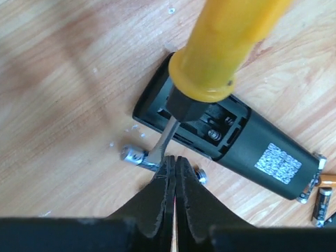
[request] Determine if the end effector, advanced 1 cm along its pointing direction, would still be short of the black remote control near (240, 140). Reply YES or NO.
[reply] YES
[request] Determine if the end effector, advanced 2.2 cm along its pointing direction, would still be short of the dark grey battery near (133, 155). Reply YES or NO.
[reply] NO
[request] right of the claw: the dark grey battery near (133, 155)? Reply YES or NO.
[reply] NO
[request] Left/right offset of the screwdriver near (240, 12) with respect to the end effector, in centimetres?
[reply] About 1.4 cm right, I think.
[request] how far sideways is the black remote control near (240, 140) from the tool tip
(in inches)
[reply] For the black remote control near (240, 140): 1.5 in right.
